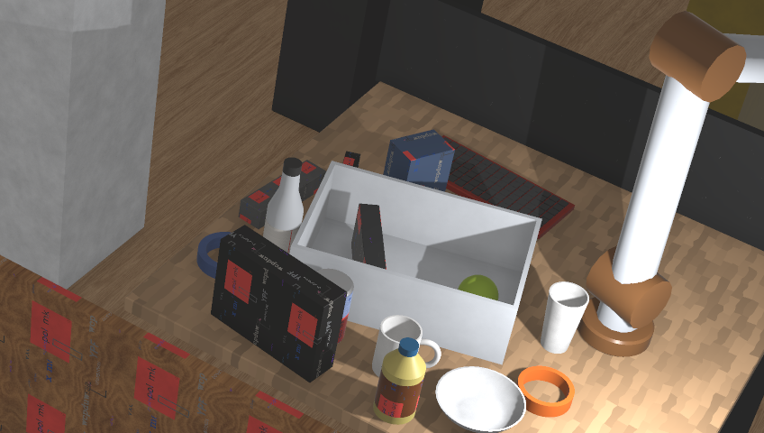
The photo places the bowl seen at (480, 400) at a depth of 8 feet.
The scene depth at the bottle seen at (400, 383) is 8 feet.
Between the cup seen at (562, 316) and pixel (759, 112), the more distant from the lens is pixel (759, 112).
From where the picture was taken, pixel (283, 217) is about 9 feet away.
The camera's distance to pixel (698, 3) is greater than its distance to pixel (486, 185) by 3 feet.
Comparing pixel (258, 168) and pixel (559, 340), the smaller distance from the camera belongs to pixel (559, 340).
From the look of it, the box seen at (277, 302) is 8 feet from the camera.
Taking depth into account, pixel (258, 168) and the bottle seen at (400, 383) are 6 feet apart.
